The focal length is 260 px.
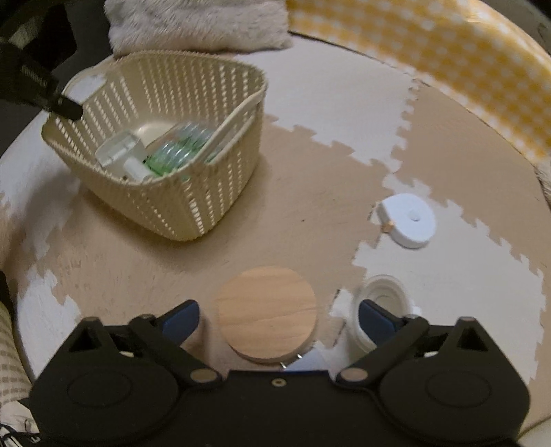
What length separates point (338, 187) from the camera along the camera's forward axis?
0.777 ft

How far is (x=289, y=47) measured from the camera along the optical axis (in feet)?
1.197

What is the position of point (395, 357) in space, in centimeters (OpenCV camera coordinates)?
(3.2, 3.4, 6.2)

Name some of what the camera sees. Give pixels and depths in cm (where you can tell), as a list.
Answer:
- cream lattice basket (165,144): 21.7 cm
- round wooden lid (267,315): 14.1 cm
- white ribbed cap (384,299)

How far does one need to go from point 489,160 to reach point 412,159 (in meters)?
0.178

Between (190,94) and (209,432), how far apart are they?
0.267 meters

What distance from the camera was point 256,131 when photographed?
0.582 feet

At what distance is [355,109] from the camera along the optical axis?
295 millimetres

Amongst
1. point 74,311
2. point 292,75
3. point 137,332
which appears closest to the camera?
point 137,332

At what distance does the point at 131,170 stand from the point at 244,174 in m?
0.107

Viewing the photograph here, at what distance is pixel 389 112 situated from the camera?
301mm

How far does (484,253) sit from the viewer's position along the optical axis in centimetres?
21.8

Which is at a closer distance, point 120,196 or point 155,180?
point 155,180

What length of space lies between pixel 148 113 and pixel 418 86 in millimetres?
434

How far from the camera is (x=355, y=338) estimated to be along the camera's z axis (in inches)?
6.93

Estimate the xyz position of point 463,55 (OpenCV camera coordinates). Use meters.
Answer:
(0.304, -0.306, 0.258)

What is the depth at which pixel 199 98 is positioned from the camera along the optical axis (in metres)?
0.216

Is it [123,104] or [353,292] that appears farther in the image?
[123,104]
